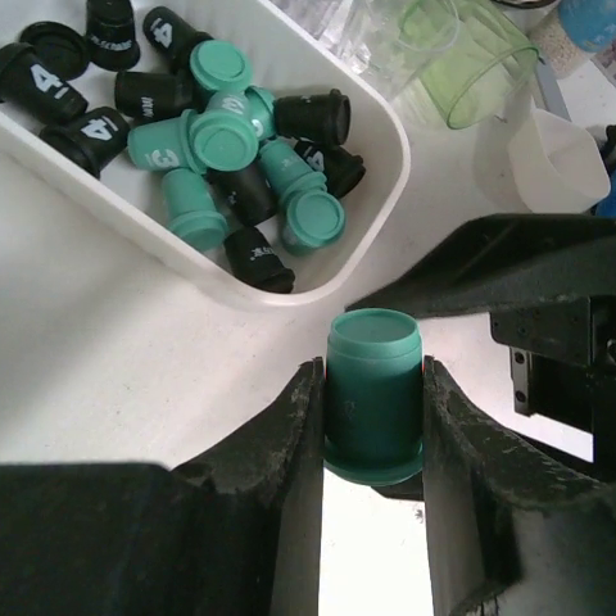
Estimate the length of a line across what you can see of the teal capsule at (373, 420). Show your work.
Real size ≈ 4.6 cm
Edges: (372, 487), (375, 309)
Apparent size = √((375 - 372)² + (487 - 309)²) = 178 px
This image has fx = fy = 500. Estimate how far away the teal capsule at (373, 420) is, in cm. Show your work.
Depth = focal length · real size / apparent size = 500 · 4.6 / 178 = 12.9 cm
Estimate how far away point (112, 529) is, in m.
0.032
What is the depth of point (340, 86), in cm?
31.5
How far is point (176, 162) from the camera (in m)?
0.284
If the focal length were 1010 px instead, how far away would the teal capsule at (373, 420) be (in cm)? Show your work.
Depth = focal length · real size / apparent size = 1010 · 4.6 / 178 = 26.1 cm
